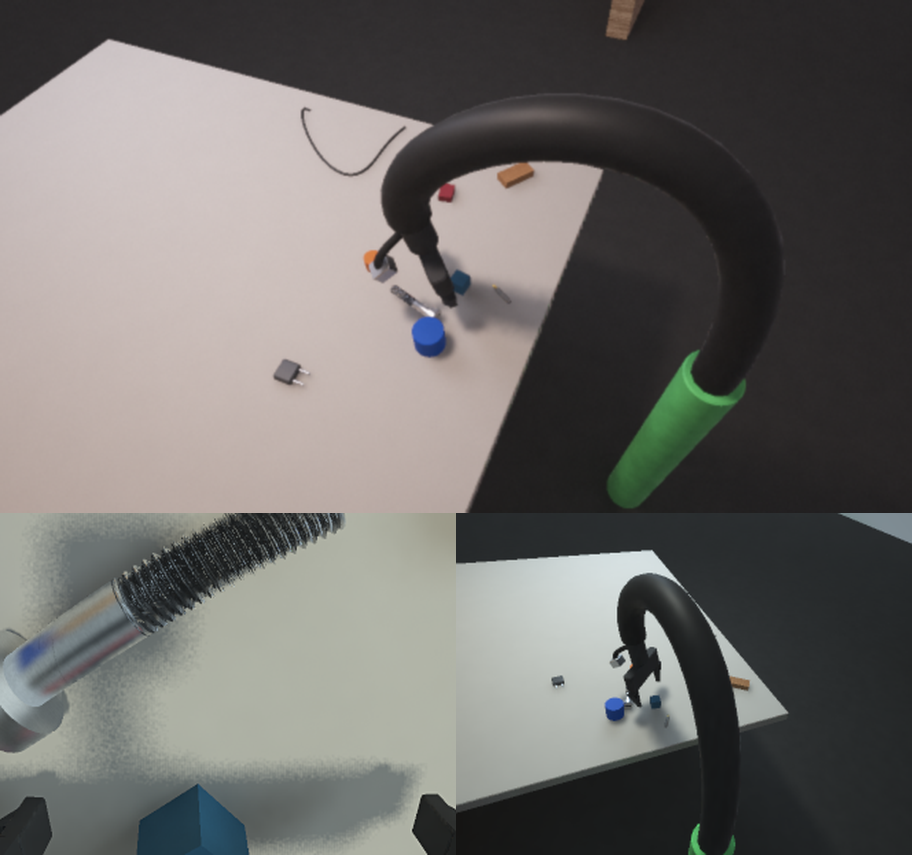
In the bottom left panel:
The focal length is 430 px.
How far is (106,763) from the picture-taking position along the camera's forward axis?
132 millimetres

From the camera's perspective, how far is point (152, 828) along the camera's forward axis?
0.137 meters

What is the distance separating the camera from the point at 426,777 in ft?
0.490

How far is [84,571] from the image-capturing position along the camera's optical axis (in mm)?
103

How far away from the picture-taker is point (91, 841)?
14.9cm

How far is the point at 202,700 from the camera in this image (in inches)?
4.91

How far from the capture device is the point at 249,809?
0.147 metres

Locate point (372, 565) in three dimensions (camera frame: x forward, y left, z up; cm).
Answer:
(11.0, -4.0, 3.3)

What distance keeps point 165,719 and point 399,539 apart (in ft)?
0.281

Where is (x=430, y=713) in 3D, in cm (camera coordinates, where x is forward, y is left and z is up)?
(13.5, -7.0, -0.9)

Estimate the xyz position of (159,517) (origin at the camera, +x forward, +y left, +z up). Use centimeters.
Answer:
(10.0, 1.6, 4.2)

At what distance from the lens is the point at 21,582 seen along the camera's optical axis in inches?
4.02

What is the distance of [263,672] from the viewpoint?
12.2cm
